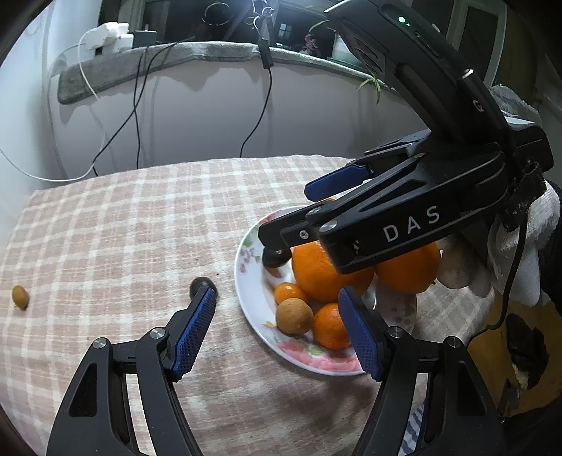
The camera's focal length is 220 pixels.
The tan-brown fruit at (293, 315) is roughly 2.7 centimetres across.
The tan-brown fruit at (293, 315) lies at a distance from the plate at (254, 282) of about 4.7 centimetres.
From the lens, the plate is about 17.3 centimetres away.
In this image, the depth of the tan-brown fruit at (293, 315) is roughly 14.1 centimetres.
